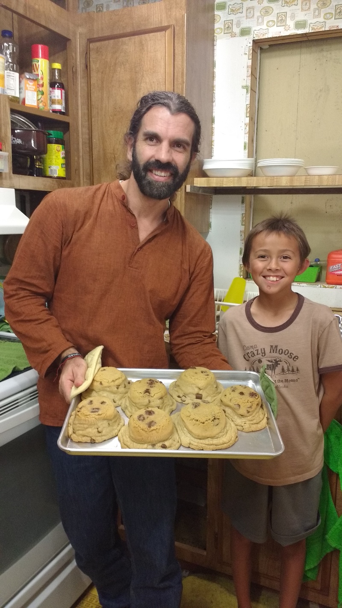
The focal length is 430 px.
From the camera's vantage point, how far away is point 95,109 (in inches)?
75.0

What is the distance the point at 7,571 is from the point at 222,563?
77 cm

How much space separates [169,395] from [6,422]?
1.44 feet

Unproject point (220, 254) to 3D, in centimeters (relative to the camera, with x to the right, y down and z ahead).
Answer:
(26, -26, 227)

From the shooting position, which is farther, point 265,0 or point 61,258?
point 265,0

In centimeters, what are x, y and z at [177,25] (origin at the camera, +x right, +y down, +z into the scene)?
(3, -110, 172)

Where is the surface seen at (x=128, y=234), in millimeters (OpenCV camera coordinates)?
(-115, -188, 1184)

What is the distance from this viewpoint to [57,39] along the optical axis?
6.09 ft

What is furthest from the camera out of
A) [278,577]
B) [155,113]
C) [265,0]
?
[265,0]

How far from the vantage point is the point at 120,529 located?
5.72 ft

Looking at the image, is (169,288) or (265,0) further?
(265,0)

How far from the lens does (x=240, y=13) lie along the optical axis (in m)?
1.98

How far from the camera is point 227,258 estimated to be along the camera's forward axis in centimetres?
226

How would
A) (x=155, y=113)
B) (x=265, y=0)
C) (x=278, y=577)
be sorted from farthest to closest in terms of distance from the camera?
(x=265, y=0), (x=278, y=577), (x=155, y=113)

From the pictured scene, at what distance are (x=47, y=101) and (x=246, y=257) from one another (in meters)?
1.12

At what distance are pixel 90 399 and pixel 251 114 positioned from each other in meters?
1.63

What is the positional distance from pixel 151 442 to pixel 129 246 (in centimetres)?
52

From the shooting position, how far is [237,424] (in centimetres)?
104

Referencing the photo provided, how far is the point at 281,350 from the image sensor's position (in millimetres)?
1241

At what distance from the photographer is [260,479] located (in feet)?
4.11

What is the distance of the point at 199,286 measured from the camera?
1304 mm

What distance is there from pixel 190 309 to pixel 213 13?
1.55 metres

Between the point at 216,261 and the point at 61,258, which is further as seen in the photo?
the point at 216,261
